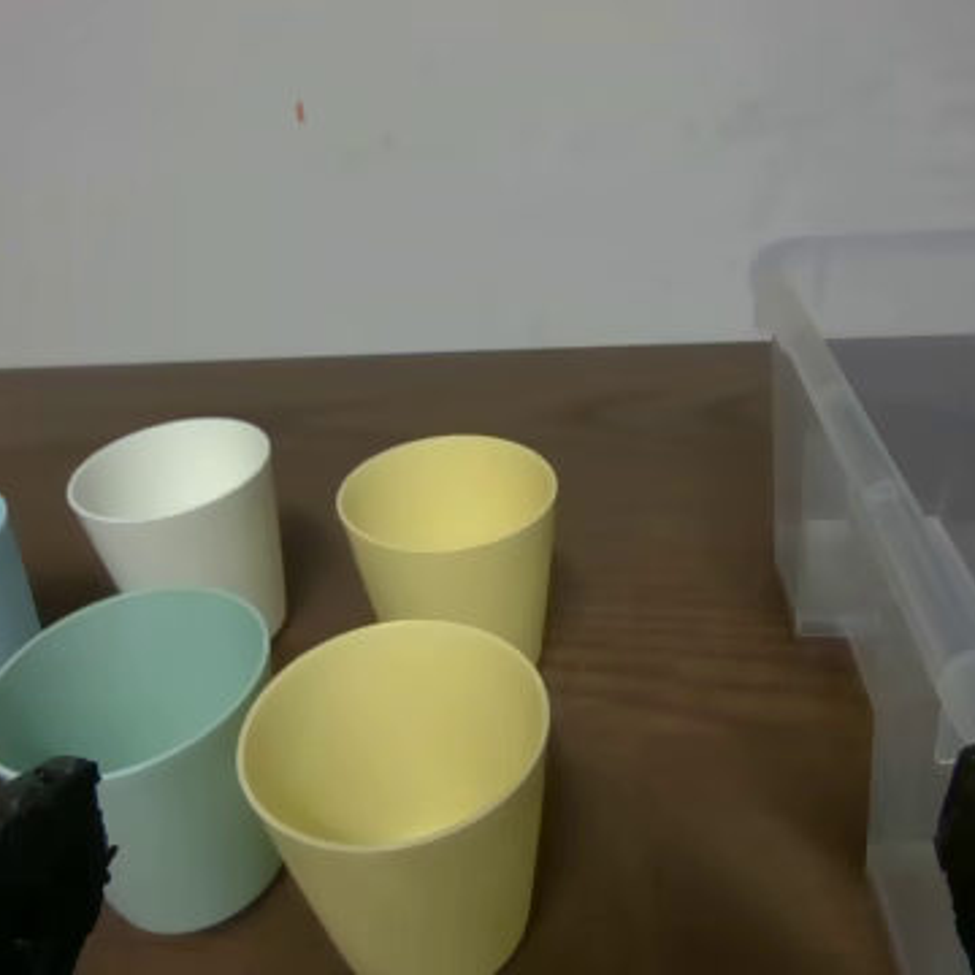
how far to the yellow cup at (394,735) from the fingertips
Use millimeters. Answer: 167
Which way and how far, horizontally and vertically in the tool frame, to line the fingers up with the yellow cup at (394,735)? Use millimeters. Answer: left 31, then down 104
